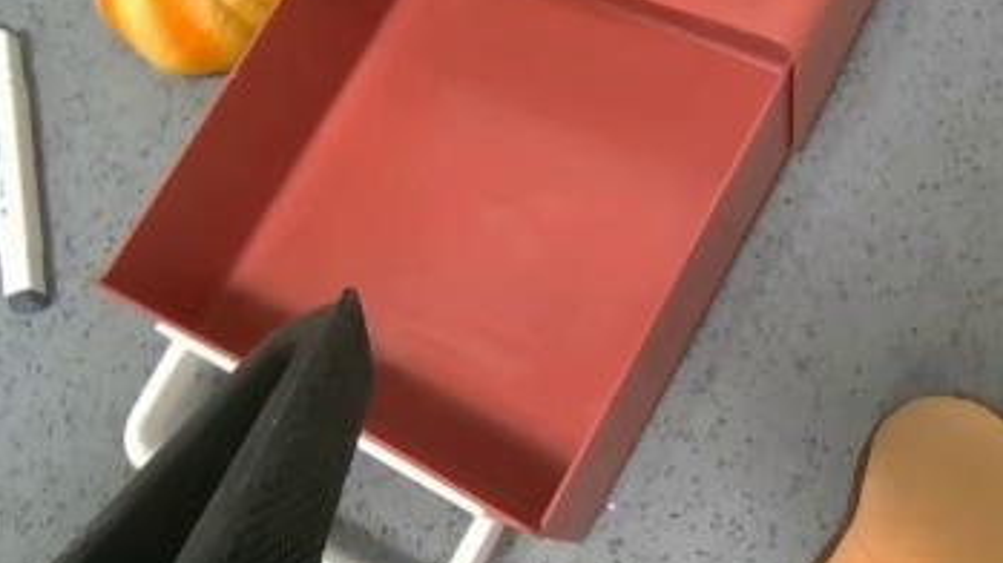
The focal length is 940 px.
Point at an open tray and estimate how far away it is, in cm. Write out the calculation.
Pixel: (464, 185)
Edge pixels: (267, 21), (729, 272)
Size in pixels = √((729 - 267)² + (272 - 21)²) = 526 px
Physical size ≈ 20.5 cm
Depth = focal length · physical size / size in pixels = 940 · 20.5 / 526 = 36.6 cm
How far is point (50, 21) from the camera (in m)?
0.459
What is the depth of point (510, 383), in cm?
36.5
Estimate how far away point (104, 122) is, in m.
0.435
